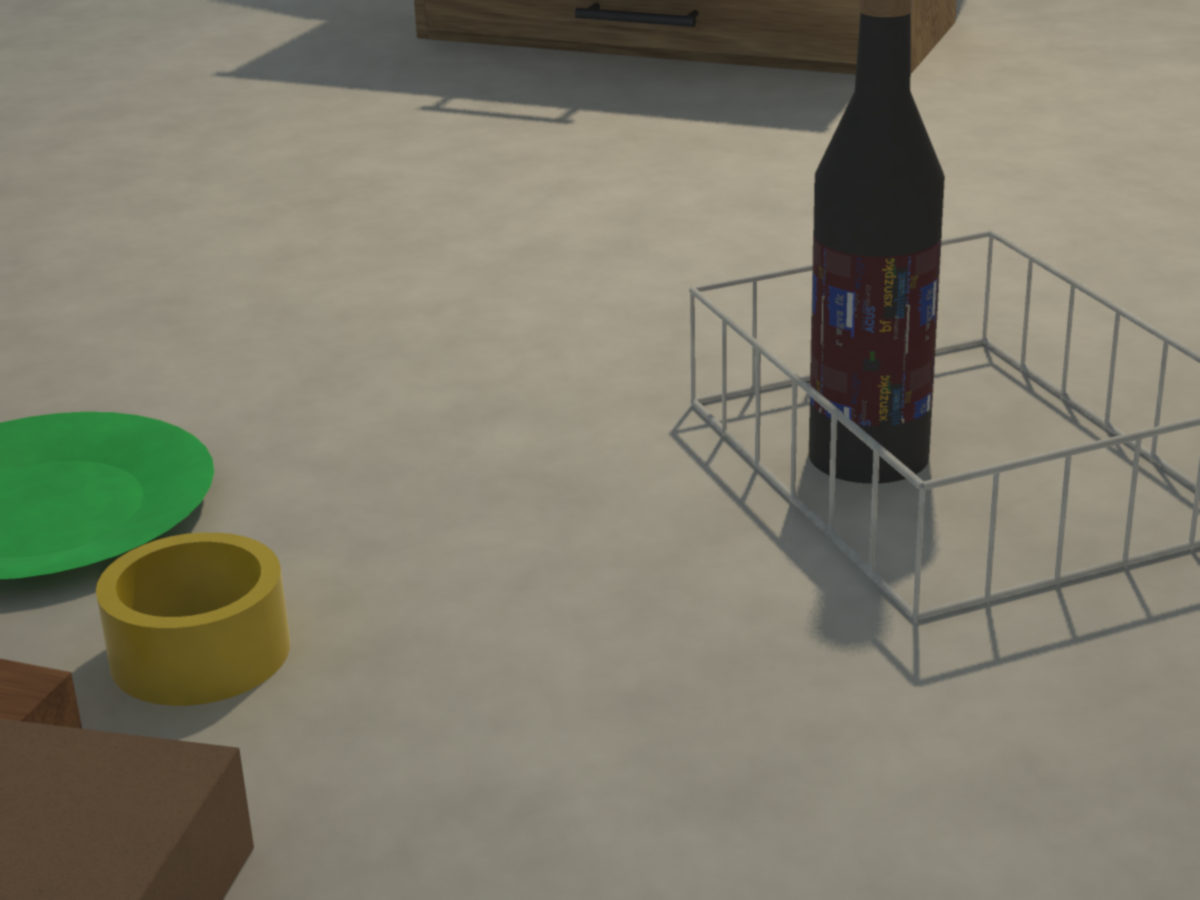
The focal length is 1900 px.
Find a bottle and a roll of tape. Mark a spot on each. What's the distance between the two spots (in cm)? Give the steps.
Bottle: pixel (876, 263), depth: about 110.5 cm
Roll of tape: pixel (200, 642), depth: about 97.1 cm
Offset in the image plane: about 41.9 cm
Depth offset = 110.5 - 97.1 = 13.4 cm
Distance = sqrt(offset in the image plane^2 + depth offset^2) = sqrt(41.9^2 + 13.4^2) = 44.0 cm
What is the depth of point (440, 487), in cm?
118.7
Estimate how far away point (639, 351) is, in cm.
135.5
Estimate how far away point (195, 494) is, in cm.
115.6
